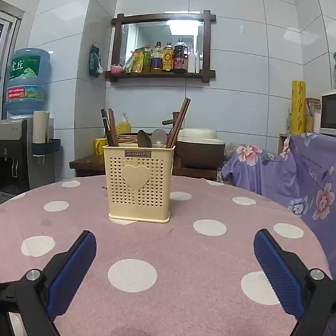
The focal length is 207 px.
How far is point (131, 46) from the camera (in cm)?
131.6
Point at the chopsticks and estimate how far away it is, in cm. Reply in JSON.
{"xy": [179, 122], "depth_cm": 43.2}
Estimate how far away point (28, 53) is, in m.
0.767
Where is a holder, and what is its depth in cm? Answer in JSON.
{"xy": [138, 183], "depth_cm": 40.5}
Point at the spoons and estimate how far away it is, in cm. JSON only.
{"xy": [160, 137], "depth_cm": 44.4}
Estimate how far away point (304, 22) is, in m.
1.001
